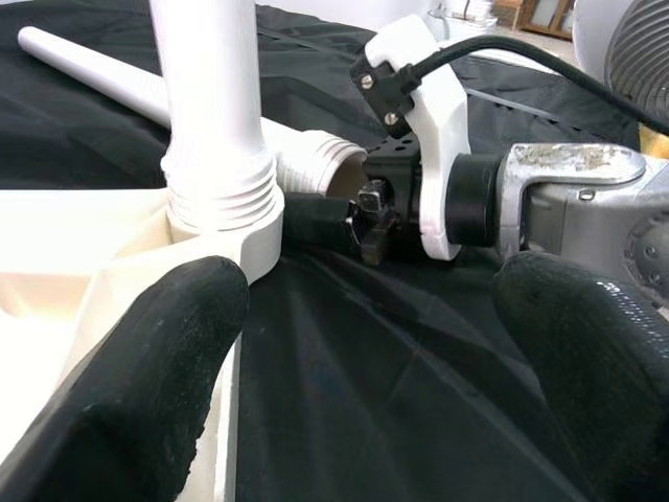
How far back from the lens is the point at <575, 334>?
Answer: about 73 mm
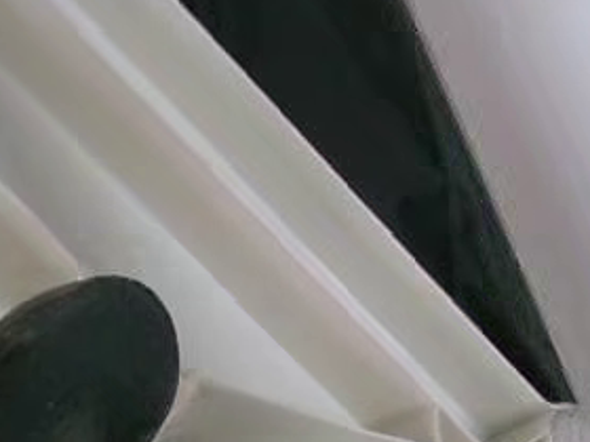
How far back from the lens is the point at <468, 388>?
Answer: about 250 mm
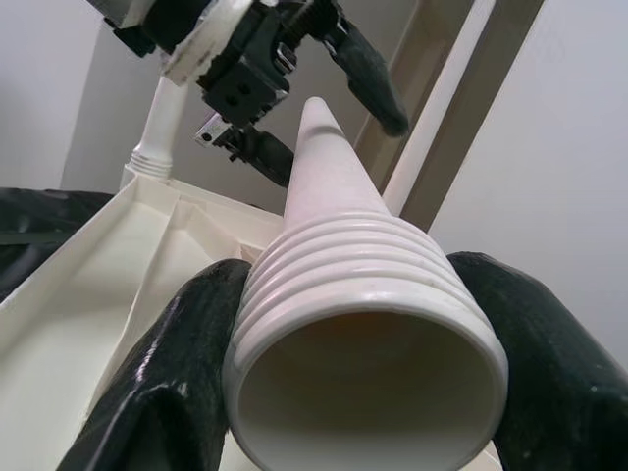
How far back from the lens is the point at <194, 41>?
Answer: about 155 mm
